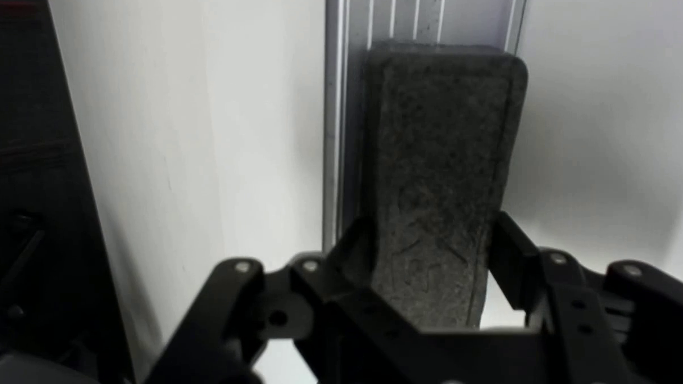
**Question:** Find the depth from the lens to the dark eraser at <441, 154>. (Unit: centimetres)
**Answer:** About 14.0 cm.

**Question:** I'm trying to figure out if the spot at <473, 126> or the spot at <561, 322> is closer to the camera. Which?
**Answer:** The spot at <561, 322>.

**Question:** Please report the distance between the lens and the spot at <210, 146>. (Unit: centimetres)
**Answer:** About 39.3 cm.

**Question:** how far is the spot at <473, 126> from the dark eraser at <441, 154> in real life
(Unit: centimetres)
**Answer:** About 1.4 cm.

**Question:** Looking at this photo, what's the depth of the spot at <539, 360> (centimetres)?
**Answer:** About 8.8 cm.

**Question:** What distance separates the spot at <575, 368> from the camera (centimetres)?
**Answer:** About 7.6 cm.

